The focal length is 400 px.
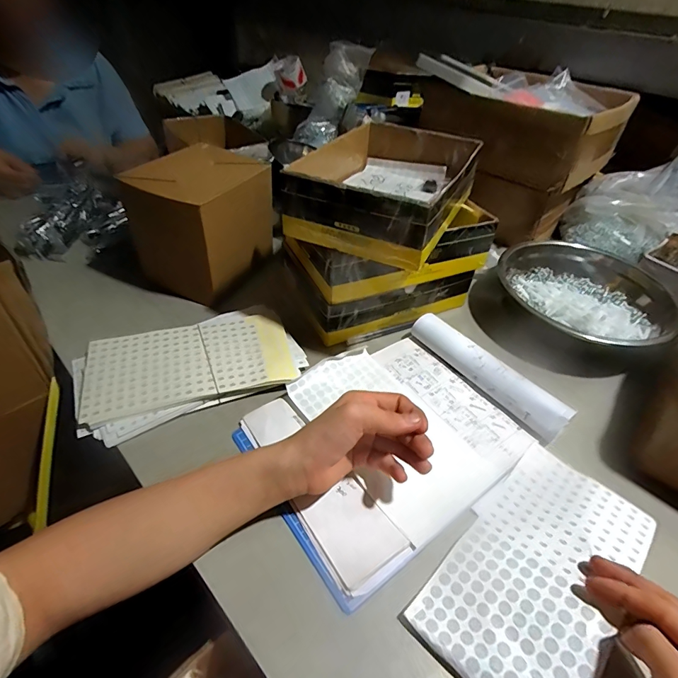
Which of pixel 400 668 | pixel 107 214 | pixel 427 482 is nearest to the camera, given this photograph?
pixel 400 668

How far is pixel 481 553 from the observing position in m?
0.355

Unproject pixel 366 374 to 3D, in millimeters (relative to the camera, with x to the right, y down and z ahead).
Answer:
(35, 46, 510)

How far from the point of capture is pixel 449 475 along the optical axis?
1.365 feet

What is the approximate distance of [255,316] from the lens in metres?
0.548

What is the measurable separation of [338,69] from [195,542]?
959mm

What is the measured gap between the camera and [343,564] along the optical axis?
348mm

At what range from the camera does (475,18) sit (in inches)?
31.39

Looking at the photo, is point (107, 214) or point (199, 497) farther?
point (107, 214)

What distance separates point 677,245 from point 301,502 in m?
0.833

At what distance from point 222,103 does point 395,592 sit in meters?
1.206

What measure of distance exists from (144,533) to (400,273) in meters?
0.387

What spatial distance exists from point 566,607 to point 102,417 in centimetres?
45.9

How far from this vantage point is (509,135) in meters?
0.660

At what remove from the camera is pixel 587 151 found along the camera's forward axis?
63.6cm

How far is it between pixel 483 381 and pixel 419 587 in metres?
0.240

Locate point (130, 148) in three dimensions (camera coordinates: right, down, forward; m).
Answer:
(-0.460, -0.420, 0.884)

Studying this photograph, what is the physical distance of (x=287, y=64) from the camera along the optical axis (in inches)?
43.42

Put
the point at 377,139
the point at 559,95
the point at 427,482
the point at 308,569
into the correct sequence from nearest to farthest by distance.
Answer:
1. the point at 308,569
2. the point at 427,482
3. the point at 377,139
4. the point at 559,95

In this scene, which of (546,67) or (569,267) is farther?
(546,67)

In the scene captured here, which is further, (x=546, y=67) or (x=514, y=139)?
(x=546, y=67)

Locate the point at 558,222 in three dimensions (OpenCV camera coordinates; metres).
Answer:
(0.438, -0.232, 0.797)

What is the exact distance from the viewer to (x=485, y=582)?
334 mm
